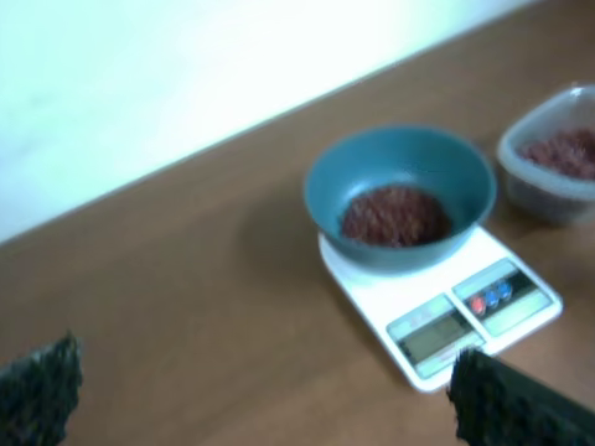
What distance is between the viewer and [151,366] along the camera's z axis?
1.322 ft

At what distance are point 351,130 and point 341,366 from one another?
366 mm

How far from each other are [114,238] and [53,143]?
159 mm

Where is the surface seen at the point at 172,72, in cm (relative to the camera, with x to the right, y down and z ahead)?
(-17.7, -21.3, 55.9)

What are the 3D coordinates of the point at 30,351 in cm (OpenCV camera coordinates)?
(-30.6, 14.7, 43.9)

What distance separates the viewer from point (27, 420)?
0.07m

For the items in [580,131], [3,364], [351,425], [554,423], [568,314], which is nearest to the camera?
[554,423]

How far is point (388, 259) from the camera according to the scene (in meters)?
0.34

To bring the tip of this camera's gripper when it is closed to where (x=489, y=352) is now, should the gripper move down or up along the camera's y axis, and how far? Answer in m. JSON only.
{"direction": "down", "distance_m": 0.075}

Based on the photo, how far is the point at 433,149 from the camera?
42.3 centimetres

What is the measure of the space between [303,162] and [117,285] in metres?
0.30

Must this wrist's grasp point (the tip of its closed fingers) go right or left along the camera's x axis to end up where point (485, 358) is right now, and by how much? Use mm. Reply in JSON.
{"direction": "right", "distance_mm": 48}

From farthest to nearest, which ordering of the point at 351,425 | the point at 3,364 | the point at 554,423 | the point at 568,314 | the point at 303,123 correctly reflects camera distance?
the point at 303,123 → the point at 3,364 → the point at 568,314 → the point at 351,425 → the point at 554,423

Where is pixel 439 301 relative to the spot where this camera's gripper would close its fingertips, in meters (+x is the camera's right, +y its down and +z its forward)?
(0.136, 0.038, 0.281)

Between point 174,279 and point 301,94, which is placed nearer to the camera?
point 174,279

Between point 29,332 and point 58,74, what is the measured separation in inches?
12.76

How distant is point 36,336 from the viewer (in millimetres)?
453

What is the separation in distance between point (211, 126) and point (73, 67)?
209 millimetres

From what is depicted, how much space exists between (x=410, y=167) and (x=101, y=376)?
39.6 cm

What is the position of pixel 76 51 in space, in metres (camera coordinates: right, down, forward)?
(-0.280, -0.217, 0.490)

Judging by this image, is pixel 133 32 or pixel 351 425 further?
pixel 133 32

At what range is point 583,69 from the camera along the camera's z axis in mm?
612

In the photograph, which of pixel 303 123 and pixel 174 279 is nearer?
pixel 174 279

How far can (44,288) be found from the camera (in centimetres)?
50.4

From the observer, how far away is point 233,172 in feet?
1.95

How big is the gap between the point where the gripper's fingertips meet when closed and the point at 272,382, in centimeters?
30.0

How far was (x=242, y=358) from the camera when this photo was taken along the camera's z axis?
393 millimetres
